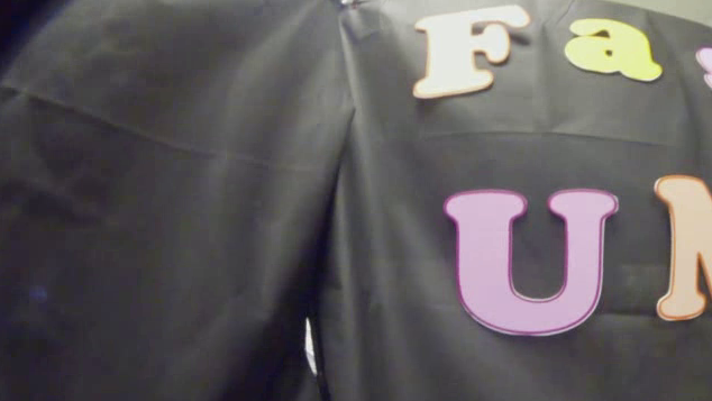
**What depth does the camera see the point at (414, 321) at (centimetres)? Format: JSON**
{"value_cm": 53.7}

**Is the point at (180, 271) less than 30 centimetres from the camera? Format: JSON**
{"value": false}

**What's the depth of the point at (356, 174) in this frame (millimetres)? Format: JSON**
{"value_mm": 644}

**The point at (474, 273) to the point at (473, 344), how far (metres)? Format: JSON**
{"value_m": 0.127}

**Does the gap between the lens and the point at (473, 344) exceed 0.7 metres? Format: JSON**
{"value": false}

